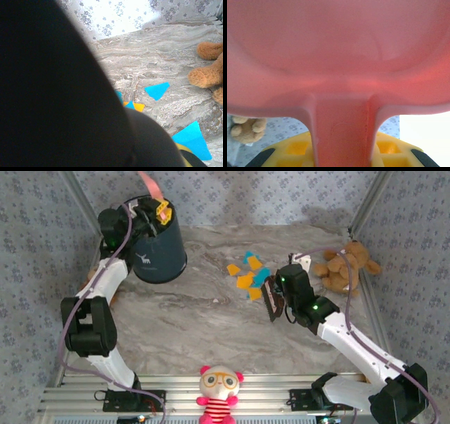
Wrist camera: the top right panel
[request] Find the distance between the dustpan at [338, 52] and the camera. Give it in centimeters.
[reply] It's 7.9 centimeters away.
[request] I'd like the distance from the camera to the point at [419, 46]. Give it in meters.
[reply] The depth is 0.077 meters.
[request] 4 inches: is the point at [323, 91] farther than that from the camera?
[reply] No
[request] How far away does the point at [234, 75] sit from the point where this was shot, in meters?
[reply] The depth is 0.065 meters.
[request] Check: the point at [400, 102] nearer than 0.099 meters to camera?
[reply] Yes
